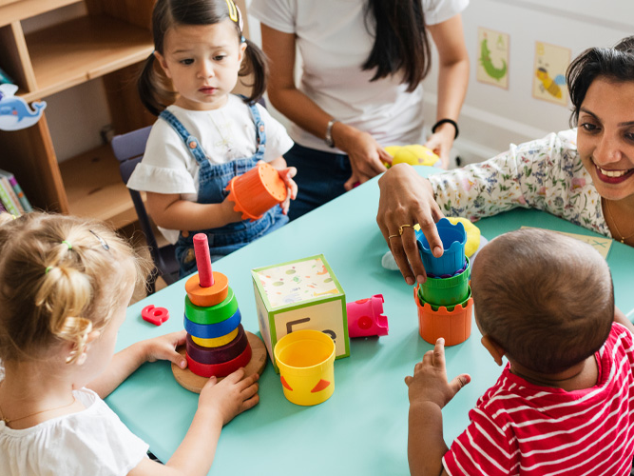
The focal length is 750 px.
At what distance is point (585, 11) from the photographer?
250 cm

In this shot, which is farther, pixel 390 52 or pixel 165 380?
pixel 390 52

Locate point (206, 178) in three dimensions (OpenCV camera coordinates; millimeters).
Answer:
(-261, -141, 1768)

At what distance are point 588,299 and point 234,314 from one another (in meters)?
0.52

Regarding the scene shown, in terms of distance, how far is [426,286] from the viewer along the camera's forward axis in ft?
3.92

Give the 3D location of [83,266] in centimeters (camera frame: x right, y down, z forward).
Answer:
(-31, 4, 99)

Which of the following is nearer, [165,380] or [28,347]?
[28,347]

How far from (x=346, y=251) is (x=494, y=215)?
0.33 meters

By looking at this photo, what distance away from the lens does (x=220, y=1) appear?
167 cm

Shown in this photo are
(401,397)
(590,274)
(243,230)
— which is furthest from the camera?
(243,230)

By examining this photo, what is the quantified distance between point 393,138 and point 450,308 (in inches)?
44.5

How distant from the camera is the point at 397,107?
2.23 m

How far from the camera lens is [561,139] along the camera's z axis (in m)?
1.56

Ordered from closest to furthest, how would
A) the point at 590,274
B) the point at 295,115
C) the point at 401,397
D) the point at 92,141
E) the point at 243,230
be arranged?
the point at 590,274, the point at 401,397, the point at 243,230, the point at 295,115, the point at 92,141

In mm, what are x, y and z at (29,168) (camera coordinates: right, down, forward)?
(-992, -241, 2568)

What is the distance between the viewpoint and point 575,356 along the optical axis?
3.07ft

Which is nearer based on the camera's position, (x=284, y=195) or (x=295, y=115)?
(x=284, y=195)

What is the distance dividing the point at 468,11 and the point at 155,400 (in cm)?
222

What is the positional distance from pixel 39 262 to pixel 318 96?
1.40 meters

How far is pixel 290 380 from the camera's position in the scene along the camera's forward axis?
1103 millimetres

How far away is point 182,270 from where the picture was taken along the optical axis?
1.85 m

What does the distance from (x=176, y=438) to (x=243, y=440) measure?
0.10 metres

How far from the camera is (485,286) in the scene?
965 millimetres
